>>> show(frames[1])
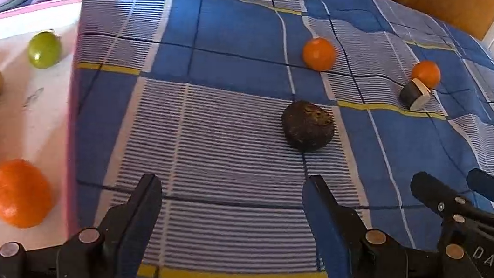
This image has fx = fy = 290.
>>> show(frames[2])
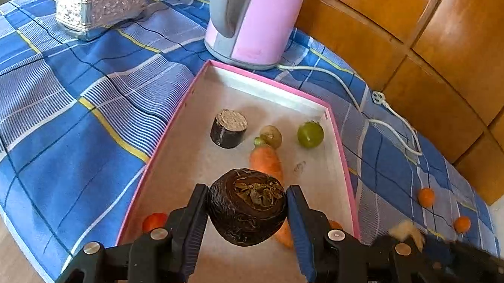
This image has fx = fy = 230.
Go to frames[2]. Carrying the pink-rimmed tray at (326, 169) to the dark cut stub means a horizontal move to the left in the frame.
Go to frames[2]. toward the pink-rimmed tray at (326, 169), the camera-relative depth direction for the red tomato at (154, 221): farther
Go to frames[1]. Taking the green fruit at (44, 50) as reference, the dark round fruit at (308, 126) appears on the right side in the photo.
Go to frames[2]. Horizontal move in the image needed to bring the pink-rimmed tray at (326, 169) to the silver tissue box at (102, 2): left.
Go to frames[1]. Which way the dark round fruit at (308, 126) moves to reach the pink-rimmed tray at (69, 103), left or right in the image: left.
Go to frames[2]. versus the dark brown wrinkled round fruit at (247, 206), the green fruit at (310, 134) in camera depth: farther
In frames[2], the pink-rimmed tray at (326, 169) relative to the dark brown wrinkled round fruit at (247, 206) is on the right.
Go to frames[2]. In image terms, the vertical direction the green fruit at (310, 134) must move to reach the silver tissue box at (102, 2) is up.
